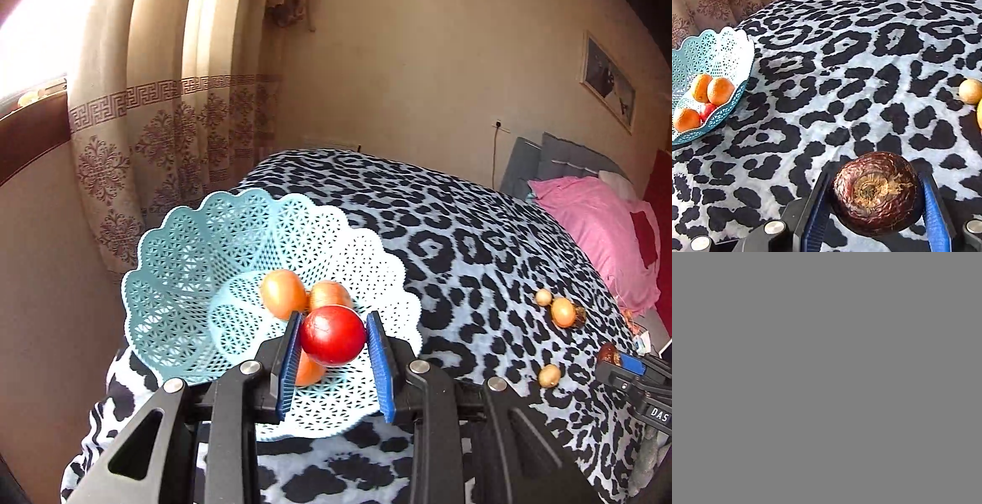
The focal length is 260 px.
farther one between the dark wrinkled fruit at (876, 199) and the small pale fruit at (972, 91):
small pale fruit
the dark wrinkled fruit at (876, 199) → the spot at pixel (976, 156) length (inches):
5.2
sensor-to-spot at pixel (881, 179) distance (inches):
4.2
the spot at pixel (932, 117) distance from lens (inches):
8.9
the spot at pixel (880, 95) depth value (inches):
10.4
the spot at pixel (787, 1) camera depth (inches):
20.2
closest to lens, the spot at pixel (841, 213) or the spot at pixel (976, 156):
spot at pixel (841, 213)
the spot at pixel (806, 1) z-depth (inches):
19.2
